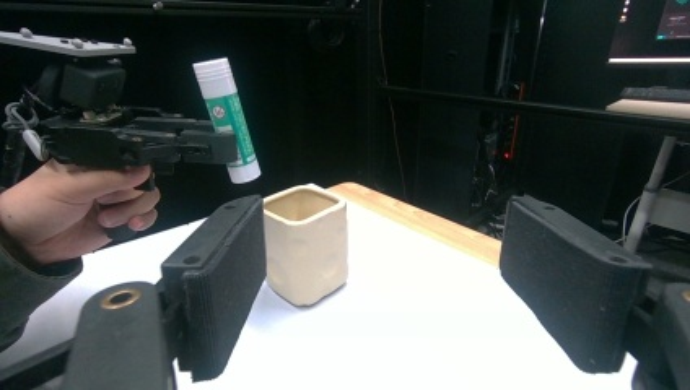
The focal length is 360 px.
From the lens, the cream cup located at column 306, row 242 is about 35.2 cm away.
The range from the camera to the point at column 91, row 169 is 26.1 cm.
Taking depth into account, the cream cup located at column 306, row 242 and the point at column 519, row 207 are 28.1 cm apart.
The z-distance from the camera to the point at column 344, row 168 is 168.8 cm.
